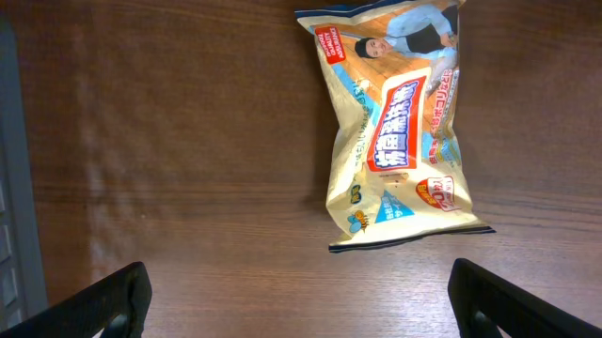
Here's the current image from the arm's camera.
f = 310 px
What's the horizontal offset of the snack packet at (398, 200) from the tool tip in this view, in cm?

I need to move sideways to line up with the snack packet at (398, 200), and the move is 8.1 centimetres right.

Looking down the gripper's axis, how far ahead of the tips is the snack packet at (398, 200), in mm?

The fingertips would come level with the snack packet at (398, 200) after a forward move of 149 millimetres.

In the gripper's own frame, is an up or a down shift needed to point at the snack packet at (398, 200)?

To aim directly at the snack packet at (398, 200), the end effector must shift, in its own frame, down.

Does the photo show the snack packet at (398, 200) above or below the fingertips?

In the photo, the snack packet at (398, 200) is above the fingertips.

